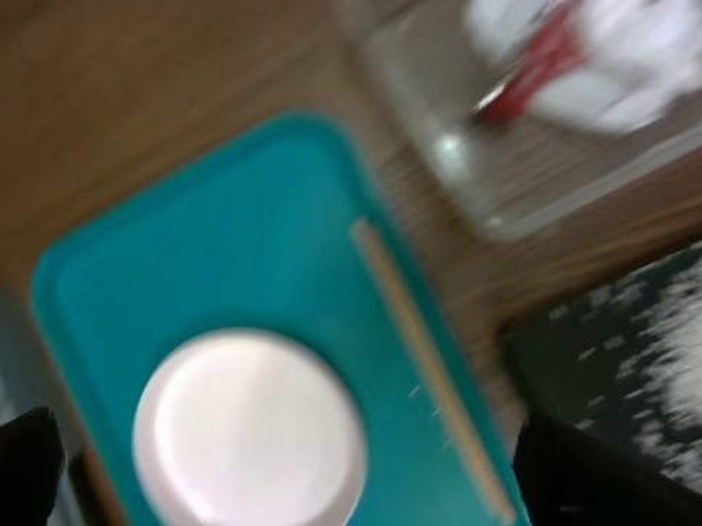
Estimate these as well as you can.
How far are the gripper fingertips from the teal tray located at (224, 250)? No need to be exact. Tell me briefly. Answer: It measures 30cm.
